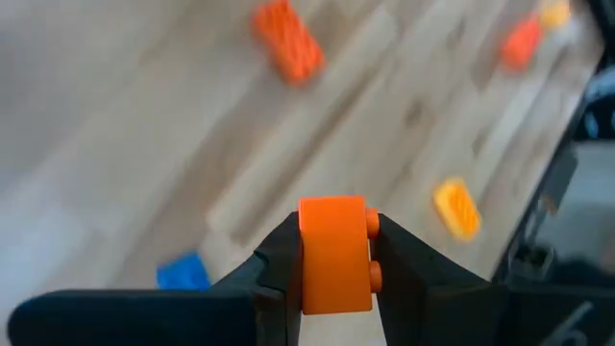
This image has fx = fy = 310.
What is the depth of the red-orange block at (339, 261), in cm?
8.5
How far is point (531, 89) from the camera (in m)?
0.450
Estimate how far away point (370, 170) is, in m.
0.322
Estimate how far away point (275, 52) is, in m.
0.263
